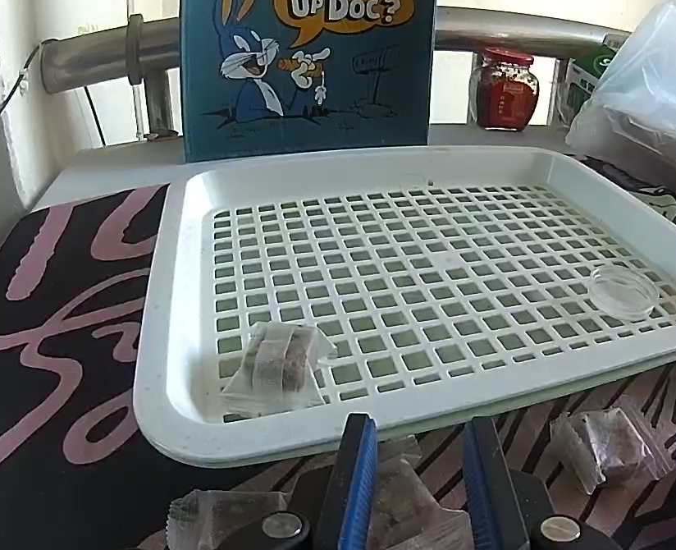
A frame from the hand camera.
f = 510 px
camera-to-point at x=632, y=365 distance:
0.172 metres
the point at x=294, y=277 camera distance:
0.274 metres
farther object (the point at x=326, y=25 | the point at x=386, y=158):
the point at x=326, y=25
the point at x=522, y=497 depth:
0.080 metres
